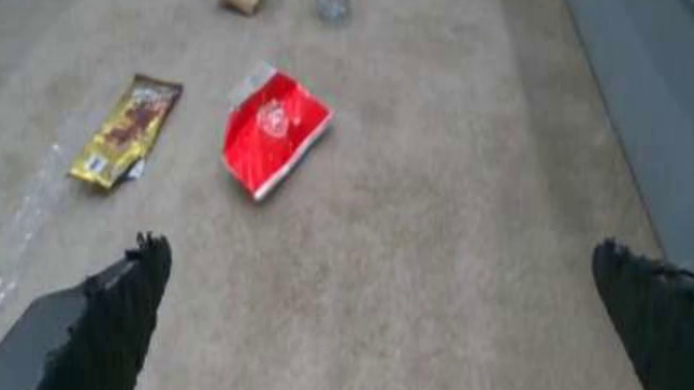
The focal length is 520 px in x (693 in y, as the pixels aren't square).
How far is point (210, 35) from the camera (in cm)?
86.7
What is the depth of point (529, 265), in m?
0.549
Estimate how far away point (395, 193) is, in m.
0.620
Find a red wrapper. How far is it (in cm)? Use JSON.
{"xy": [278, 120], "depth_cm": 64.4}
